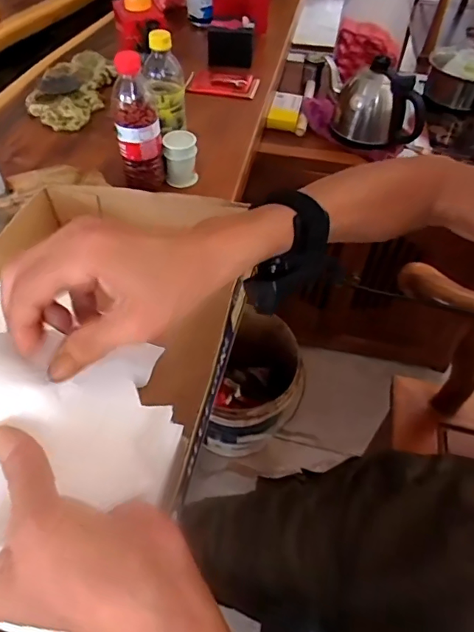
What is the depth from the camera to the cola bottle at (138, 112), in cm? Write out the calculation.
Edge pixels: (123, 50), (149, 191)
Physical size parallel to the image plane ≈ 20.9 cm
Apparent size = √((149 - 123)² + (191 - 50)²) = 143 px
Focal length ≈ 480 px
Depth = focal length × physical size / apparent size = 480 × 20.9 / 143 = 70.2 cm
